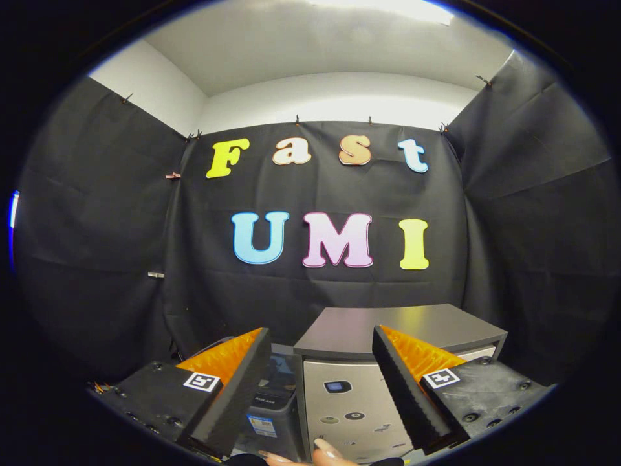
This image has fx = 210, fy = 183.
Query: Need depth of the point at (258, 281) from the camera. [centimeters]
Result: The camera is 105.7cm from the point at (258, 281).
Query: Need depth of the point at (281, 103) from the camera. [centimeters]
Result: Depth: 147.7cm.
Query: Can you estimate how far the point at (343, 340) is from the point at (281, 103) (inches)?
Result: Straight line: 75.2in.
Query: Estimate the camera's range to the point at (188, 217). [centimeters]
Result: Approximately 118.5cm.
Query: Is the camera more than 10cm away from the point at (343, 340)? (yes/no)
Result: Yes.
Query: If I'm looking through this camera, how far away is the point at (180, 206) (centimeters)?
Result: Roughly 121.5cm.
